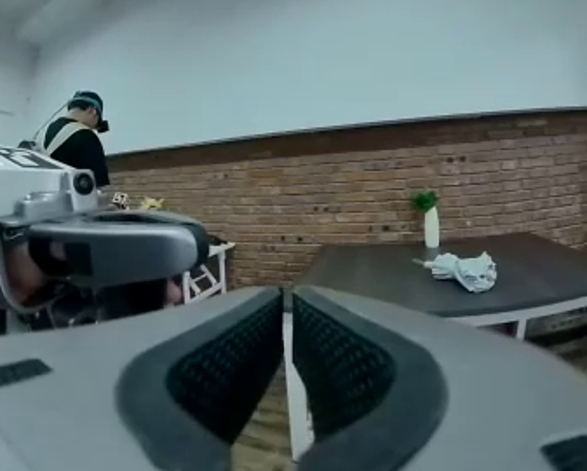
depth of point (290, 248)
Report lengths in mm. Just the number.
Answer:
1653
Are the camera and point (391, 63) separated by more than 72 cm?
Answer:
yes
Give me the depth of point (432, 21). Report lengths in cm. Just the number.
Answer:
102.7
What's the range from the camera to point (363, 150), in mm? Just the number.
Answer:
1417
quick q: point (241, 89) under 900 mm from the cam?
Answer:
no
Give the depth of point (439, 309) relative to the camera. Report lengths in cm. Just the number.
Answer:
71.6
